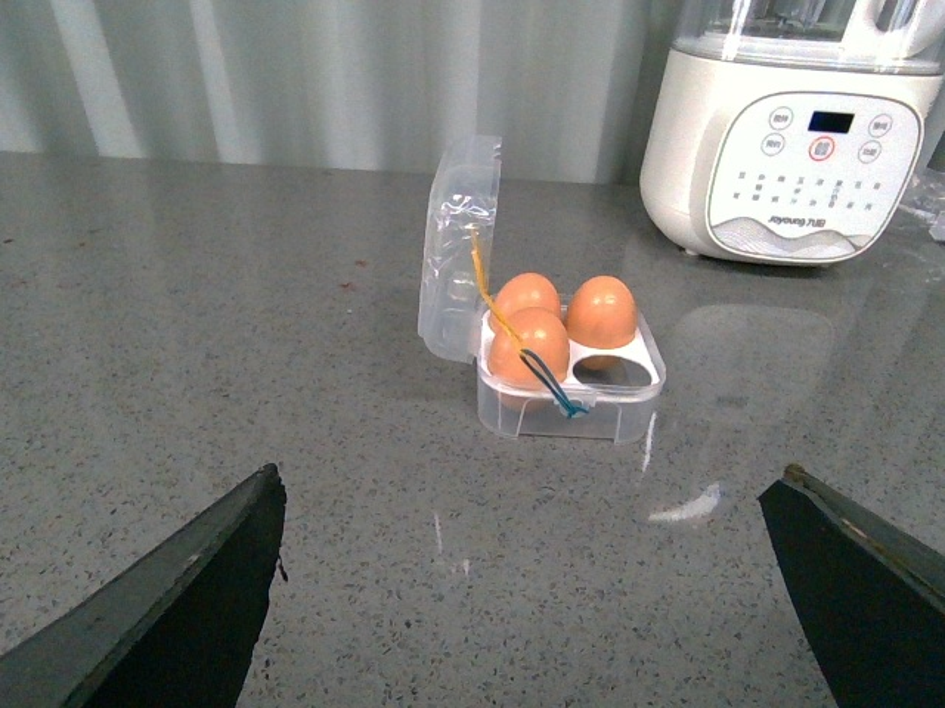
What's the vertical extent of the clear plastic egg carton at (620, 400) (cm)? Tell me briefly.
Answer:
It's 3.6 cm tall.
